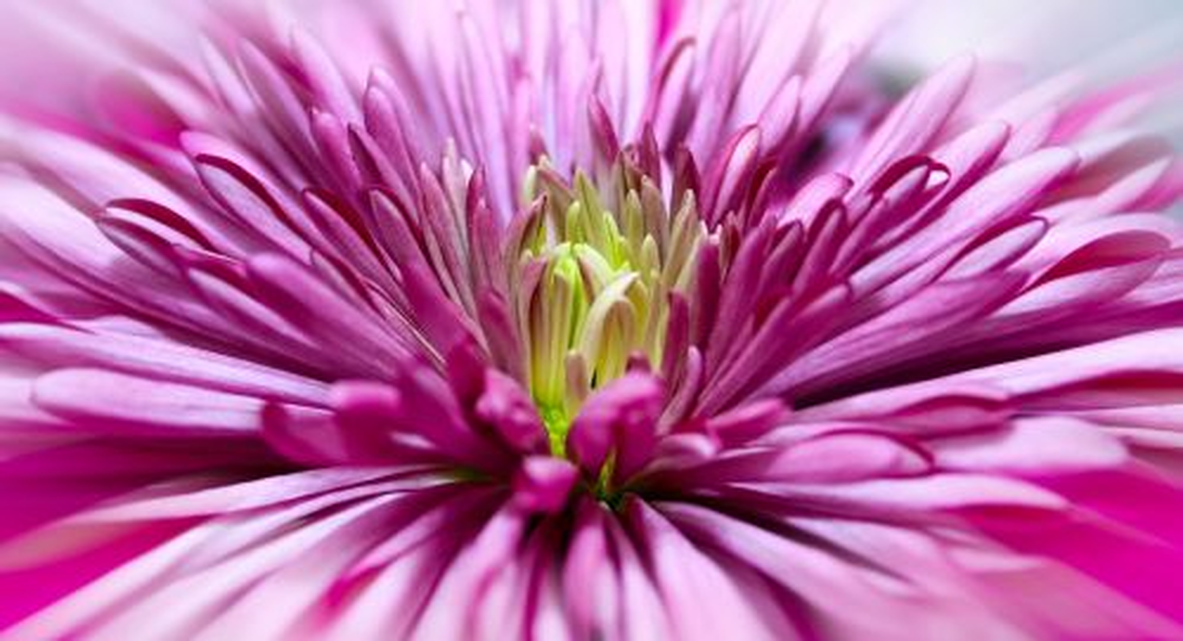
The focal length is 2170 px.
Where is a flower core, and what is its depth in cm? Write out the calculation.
Location: (597, 285)
Edges: (552, 450), (625, 173)
Size in the image = √((625 − 552)² + (450 − 173)²) = 286 px
Actual size ≈ 2.0 cm
Depth = focal length × actual size / size in the image = 2170 × 2.0 / 286 = 15.2 cm
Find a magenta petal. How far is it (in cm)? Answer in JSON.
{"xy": [618, 426], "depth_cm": 13.2}
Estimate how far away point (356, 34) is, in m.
0.20
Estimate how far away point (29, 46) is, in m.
0.20
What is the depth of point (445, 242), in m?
0.16
